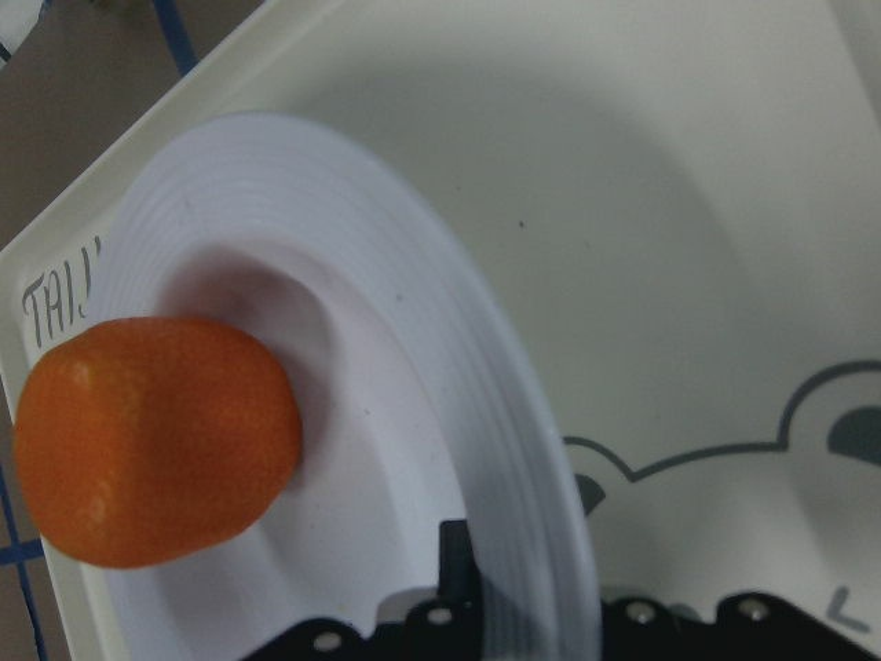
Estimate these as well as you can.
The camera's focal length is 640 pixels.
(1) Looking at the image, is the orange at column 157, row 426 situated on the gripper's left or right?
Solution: left
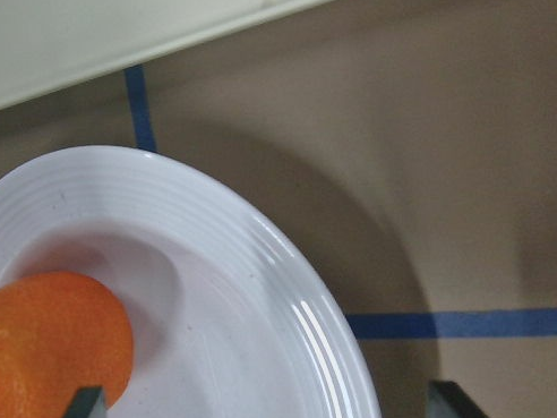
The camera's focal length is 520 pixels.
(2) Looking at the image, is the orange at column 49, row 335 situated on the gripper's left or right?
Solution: left
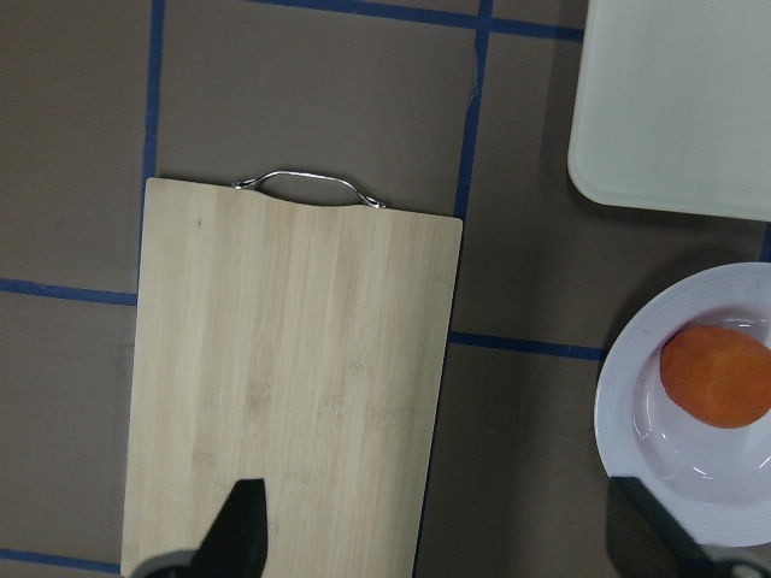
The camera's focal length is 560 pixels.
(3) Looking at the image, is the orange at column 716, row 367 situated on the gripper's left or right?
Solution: right
